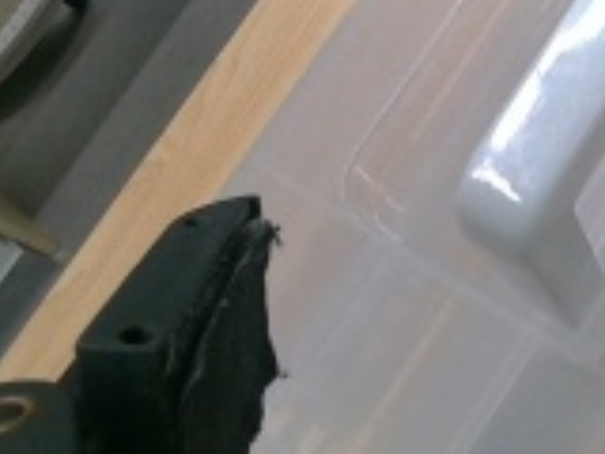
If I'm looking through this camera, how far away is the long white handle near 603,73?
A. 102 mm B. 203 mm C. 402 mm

A

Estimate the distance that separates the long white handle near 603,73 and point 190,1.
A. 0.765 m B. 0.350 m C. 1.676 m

C

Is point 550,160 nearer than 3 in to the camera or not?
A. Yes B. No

B

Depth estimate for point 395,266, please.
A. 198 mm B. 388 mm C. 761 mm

B

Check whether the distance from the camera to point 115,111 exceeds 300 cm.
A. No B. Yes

A

